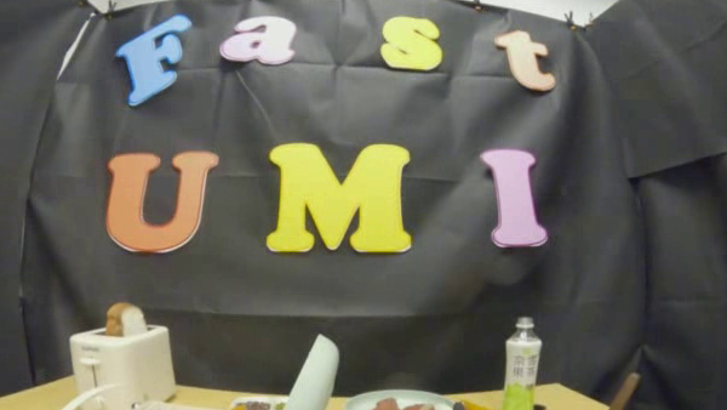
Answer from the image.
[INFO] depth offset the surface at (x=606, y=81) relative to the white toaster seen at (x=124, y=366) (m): 0.645
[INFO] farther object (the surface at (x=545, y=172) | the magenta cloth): no magenta cloth in view
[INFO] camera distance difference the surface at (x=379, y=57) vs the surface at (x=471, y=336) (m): 0.225
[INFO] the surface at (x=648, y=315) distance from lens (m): 0.876
